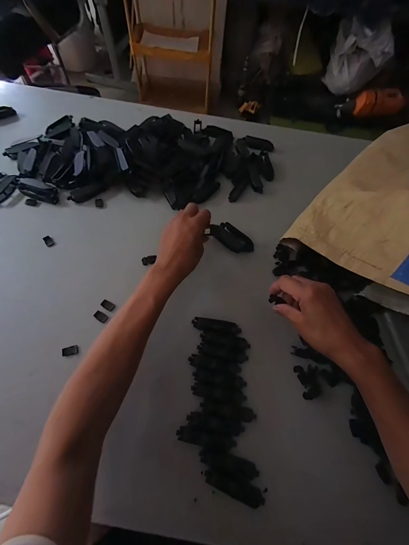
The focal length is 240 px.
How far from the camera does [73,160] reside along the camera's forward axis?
495mm

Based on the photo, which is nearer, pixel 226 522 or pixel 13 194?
pixel 226 522

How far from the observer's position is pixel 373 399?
264 millimetres

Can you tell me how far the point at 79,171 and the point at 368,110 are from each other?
1684 millimetres

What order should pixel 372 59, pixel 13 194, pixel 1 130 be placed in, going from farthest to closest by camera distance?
1. pixel 372 59
2. pixel 1 130
3. pixel 13 194

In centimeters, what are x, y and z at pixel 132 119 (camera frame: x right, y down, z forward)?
(-17.5, -37.2, 58.7)

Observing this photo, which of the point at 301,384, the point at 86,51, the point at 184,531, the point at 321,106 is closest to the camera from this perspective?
the point at 184,531

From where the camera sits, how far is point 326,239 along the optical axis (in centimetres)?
41.3

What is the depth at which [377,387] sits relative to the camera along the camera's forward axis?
10.17 inches

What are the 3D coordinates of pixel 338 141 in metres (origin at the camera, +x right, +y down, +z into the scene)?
(0.326, -0.320, 0.590)

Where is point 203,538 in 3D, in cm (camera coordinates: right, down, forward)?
(-0.1, 30.3, 27.6)

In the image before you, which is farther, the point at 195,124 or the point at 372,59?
the point at 372,59

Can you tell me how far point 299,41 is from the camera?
1.26m

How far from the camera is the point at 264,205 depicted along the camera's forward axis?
1.695 ft

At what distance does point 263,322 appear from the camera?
39.0 cm

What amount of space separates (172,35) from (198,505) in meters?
1.90

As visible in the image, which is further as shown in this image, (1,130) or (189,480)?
(1,130)

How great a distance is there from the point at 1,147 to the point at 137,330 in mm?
541

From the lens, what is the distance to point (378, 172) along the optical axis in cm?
45.9

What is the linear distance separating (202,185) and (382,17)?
1.49 metres

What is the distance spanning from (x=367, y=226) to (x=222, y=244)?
0.796ft

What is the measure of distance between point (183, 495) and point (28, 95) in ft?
2.98

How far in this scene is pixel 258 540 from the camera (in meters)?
0.28
